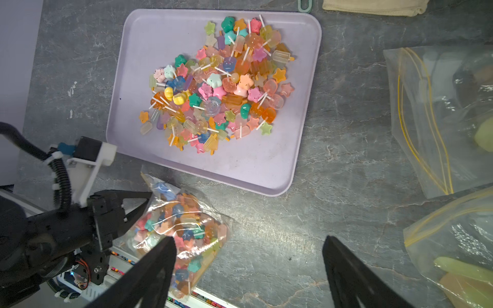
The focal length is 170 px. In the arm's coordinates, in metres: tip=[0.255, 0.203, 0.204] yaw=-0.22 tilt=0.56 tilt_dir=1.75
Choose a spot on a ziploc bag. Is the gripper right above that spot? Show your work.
Ziploc bag: pixel (440, 79)
Going straight down, the gripper lands at: (276, 190)
Gap right in the picture ≈ 0.225 m
Gap up in the picture ≈ 0.151 m
Picture right, in the arm's axes = (cos(yaw), sin(yaw)) = (cos(-0.22), sin(-0.22)) = (0.976, -0.218)
Picture up, in the arm's axes = (-sin(yaw), cos(yaw)) = (0.218, 0.976)
Move = gap right × picture right + gap up × picture up = 0.225 × (0.976, -0.218) + 0.151 × (0.218, 0.976) = (0.253, 0.098) m
Goal = tip + move = (0.255, 0.203) + (0.253, 0.098) = (0.508, 0.301) m
Distance to move = √(0.253² + 0.098²) = 0.271 m
Lined up (within 0.02 m)? 0.271 ≥ 0.02, so no
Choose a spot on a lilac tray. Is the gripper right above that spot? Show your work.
Lilac tray: pixel (252, 164)
Going straight down, the gripper lands at: (276, 190)
Gap right in the picture ≈ -0.040 m
Gap up in the picture ≈ 0.039 m
Picture right, in the arm's axes = (cos(yaw), sin(yaw)) = (cos(-0.22), sin(-0.22)) = (0.976, -0.218)
Picture up, in the arm's axes = (-sin(yaw), cos(yaw)) = (0.218, 0.976)
Move = gap right × picture right + gap up × picture up = -0.040 × (0.976, -0.218) + 0.039 × (0.218, 0.976) = (-0.031, 0.047) m
Goal = tip + move = (0.255, 0.203) + (-0.031, 0.047) = (0.224, 0.250) m
Distance to move = √((-0.031)² + 0.047²) = 0.056 m
Lined up (within 0.02 m)? 0.056 ≥ 0.02, so no
